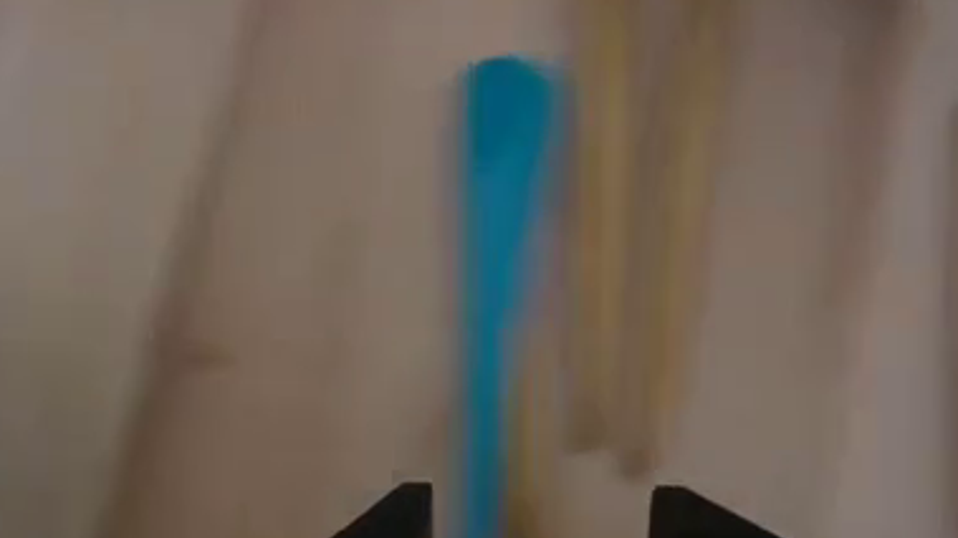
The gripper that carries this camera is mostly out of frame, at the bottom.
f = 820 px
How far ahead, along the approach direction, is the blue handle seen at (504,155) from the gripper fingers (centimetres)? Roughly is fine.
8 centimetres.

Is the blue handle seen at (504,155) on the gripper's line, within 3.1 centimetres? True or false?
False.

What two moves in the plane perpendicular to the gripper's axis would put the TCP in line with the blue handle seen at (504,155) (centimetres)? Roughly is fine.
1 centimetre to the left, 4 centimetres up.

